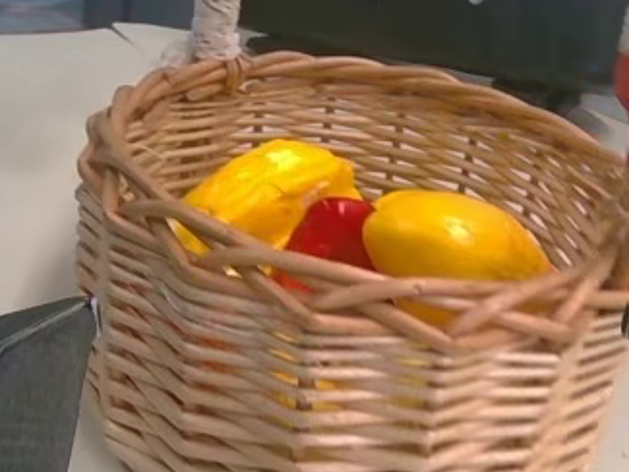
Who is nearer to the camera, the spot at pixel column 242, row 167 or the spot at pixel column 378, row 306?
the spot at pixel column 378, row 306

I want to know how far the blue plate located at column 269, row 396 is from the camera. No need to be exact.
can't see any blue plate

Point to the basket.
column 359, row 418

